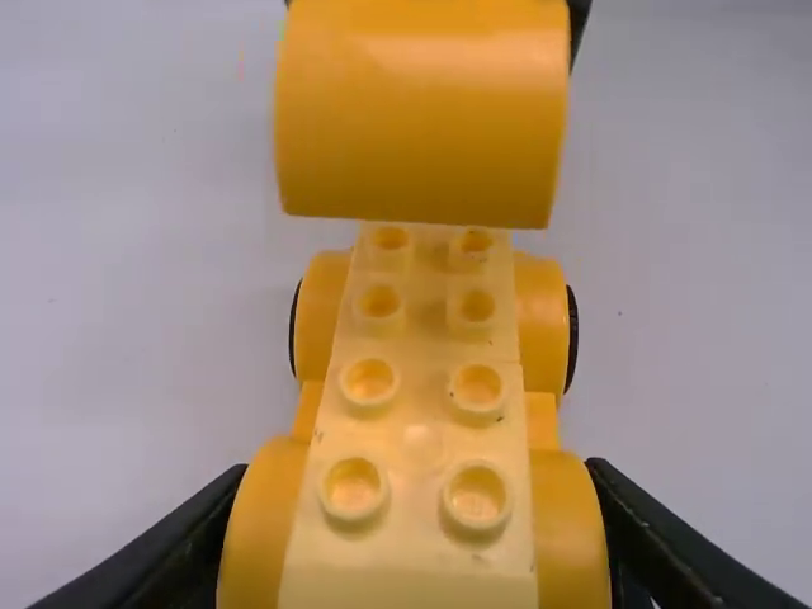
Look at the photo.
The gripper is lined up with the chassis at (419, 433) once it moves 0 centimeters to the left and 2 centimeters up.
In the tool frame, the block at (419, 114)'s up/down displacement from the approach line is 7 centimeters up.
In this image, the depth of the chassis at (419, 433) is roughly 8 centimeters.
